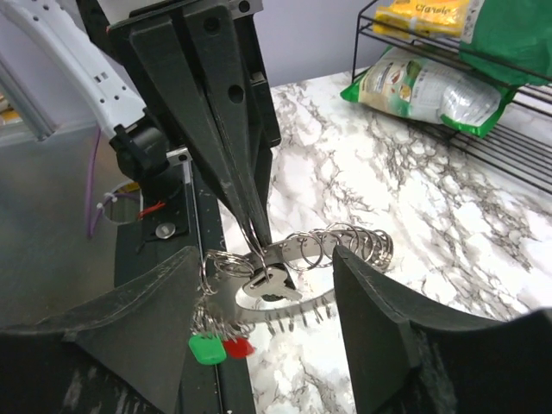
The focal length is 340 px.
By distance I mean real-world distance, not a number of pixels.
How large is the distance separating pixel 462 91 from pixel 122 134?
504 mm

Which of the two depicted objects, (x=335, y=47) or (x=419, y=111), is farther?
(x=335, y=47)

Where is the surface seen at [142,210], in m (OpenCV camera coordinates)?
(-0.220, 0.003, 0.548)

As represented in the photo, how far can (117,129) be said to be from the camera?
440 millimetres

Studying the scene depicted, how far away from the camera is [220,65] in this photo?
0.546 feet

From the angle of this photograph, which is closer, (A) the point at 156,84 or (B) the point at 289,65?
(A) the point at 156,84

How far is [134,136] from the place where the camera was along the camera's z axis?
451 millimetres

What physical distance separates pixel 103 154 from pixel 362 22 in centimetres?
58.5

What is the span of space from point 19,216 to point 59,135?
0.218 m

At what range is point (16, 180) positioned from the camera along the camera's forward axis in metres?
0.629

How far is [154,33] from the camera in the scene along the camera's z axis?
15.5 centimetres

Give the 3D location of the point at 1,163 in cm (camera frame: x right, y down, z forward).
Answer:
(-55.1, -9.0, 66.5)

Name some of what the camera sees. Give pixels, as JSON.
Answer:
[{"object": "keys", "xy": [220, 348]}]

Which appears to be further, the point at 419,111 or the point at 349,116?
the point at 349,116

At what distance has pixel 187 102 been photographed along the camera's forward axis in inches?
6.67

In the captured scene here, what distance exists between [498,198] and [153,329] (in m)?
0.560

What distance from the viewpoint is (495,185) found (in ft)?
1.726

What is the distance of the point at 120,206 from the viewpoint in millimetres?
567
